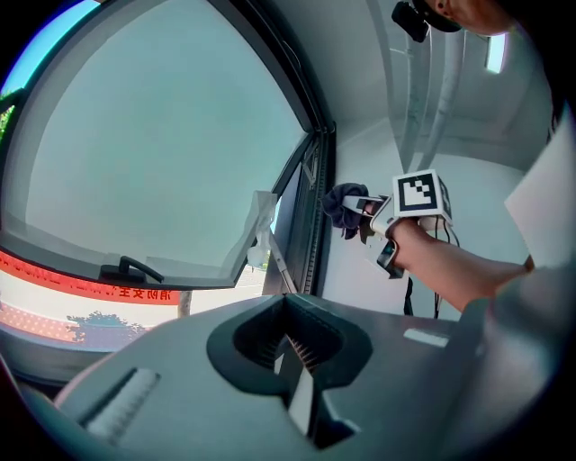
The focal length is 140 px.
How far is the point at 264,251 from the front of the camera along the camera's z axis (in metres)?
0.47

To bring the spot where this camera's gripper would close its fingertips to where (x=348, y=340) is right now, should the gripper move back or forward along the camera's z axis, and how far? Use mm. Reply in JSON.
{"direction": "back", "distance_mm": 60}

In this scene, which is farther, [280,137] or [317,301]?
[280,137]

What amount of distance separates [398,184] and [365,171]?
1.162 feet

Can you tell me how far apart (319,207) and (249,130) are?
34.5 cm

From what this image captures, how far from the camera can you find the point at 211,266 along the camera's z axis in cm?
44.5

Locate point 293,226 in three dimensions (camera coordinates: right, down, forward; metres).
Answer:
(0.025, -0.013, 0.516)

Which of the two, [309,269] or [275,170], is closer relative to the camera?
[309,269]

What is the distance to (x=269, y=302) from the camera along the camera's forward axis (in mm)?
89

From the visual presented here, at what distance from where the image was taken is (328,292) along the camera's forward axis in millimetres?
402

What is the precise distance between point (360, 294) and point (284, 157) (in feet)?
1.90

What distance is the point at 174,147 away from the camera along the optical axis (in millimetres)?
236

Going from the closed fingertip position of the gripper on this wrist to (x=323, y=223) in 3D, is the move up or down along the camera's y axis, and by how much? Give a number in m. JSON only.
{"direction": "up", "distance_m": 0.074}

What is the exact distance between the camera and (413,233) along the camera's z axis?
15.0 cm

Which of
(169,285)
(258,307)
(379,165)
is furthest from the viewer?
(379,165)

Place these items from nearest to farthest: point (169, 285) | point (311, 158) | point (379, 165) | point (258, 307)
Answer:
point (258, 307) < point (169, 285) < point (379, 165) < point (311, 158)

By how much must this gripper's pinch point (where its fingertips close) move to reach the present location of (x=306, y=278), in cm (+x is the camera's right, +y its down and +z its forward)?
(5.0, 9.5, 28.6)

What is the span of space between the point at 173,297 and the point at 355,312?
4.77 metres

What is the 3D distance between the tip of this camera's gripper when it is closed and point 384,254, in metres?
0.17

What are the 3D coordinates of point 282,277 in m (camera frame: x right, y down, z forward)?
(-0.019, 0.176, 0.482)

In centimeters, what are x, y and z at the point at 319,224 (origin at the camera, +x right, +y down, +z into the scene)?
(10.6, -1.7, 43.1)

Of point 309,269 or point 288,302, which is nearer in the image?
point 288,302

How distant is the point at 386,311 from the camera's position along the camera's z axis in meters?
0.31

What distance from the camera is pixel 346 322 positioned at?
0.06 meters

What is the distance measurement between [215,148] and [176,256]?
12.99 inches

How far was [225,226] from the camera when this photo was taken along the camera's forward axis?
43.7 cm

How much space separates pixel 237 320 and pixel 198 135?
40.7cm
